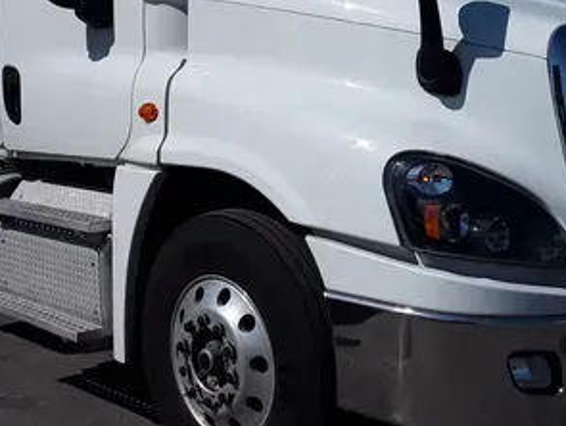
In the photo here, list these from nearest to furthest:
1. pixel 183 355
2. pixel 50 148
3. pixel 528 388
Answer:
pixel 528 388, pixel 183 355, pixel 50 148

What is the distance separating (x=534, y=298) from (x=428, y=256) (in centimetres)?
34

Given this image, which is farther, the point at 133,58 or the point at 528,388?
the point at 133,58

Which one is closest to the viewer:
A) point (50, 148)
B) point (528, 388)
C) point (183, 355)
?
point (528, 388)

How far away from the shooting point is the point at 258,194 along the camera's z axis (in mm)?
4212

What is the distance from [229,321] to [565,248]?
120cm

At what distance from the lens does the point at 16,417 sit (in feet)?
17.2

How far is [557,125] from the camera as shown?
3.62m

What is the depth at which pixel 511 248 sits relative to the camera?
3.65 metres

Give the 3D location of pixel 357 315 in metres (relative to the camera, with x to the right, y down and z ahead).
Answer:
(0.24, 0.33, 3.70)

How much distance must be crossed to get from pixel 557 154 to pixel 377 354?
0.85 m

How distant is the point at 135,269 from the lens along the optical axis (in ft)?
15.0

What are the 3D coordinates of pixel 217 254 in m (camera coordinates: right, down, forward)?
(-0.24, 0.15, 4.13)

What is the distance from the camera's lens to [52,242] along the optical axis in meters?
5.13

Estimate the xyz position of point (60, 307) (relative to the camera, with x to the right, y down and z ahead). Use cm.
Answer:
(-99, 42, 508)

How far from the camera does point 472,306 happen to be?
353 cm

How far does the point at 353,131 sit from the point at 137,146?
3.88 feet

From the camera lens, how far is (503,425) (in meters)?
3.60

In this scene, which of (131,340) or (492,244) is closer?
(492,244)

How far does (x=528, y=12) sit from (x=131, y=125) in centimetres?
174

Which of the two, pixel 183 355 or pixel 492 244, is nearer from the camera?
pixel 492 244

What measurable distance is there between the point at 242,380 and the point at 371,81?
115 centimetres

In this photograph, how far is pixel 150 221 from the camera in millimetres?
4537
